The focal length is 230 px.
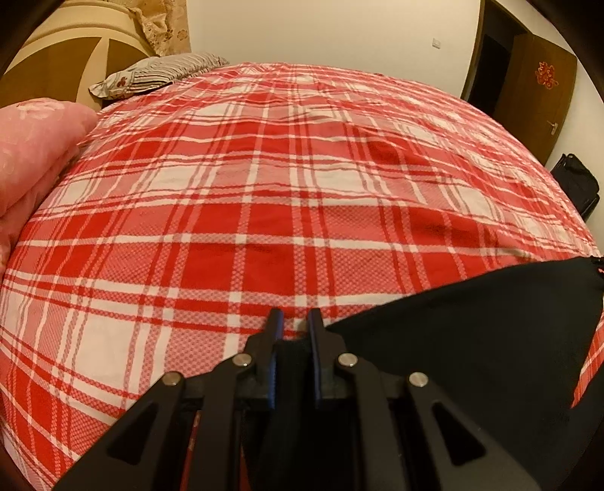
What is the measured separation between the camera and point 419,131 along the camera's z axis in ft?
0.972

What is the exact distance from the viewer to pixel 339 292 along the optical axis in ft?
0.411

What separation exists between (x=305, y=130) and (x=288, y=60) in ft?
5.700

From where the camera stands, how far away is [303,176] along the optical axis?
188mm

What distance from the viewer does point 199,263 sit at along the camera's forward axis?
0.130 meters

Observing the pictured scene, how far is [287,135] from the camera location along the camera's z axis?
23.6 cm

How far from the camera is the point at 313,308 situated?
114 mm

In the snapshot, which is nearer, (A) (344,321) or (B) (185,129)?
(A) (344,321)

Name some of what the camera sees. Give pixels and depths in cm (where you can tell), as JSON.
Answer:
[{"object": "black pants", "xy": [472, 325], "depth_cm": 10.8}, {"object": "striped pillow", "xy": [159, 74]}, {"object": "pink quilt", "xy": [34, 151]}]

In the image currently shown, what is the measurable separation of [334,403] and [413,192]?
191 mm

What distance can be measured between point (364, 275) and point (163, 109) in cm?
42.8

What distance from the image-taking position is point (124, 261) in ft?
0.412

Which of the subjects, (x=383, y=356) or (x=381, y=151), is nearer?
(x=383, y=356)

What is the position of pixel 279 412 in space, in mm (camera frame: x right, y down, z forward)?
(-6, 63, 78)

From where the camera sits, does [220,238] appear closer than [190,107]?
Yes

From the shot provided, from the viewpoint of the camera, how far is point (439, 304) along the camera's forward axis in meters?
0.117

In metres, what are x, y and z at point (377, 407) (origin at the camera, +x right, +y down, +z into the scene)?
(0.023, 0.042, 0.052)

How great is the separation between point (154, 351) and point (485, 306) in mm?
205
